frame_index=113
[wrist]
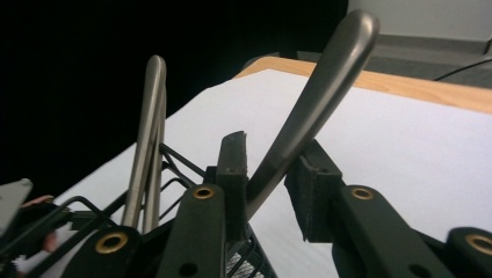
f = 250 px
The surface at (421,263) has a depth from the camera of 4.8 centimeters.
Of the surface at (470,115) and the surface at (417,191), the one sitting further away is the surface at (470,115).
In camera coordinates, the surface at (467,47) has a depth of 136.6 centimeters.
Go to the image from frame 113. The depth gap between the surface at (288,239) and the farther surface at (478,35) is 107.9 centimeters.
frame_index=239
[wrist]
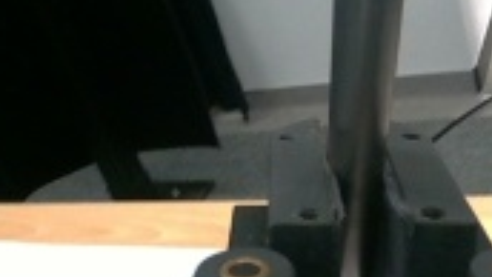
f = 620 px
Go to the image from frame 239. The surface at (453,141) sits 155.9 centimeters from the camera.
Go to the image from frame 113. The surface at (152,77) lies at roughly 14.9 centimeters from the camera.
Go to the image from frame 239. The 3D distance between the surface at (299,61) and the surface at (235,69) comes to 23.1 centimeters.
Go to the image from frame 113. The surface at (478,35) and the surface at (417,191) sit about 162.7 centimeters from each other.
